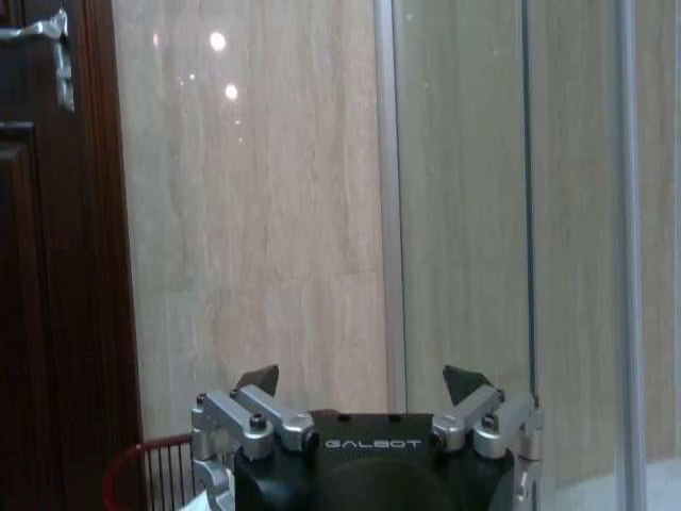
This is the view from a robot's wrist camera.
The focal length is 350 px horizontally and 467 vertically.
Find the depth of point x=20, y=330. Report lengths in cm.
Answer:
69.5 cm
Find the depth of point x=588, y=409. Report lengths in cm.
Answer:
35.0 cm
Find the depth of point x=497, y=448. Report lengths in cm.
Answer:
13.4 cm
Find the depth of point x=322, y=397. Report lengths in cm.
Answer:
72.6 cm
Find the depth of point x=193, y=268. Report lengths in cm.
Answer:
66.6 cm
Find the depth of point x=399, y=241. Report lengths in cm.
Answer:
71.4 cm
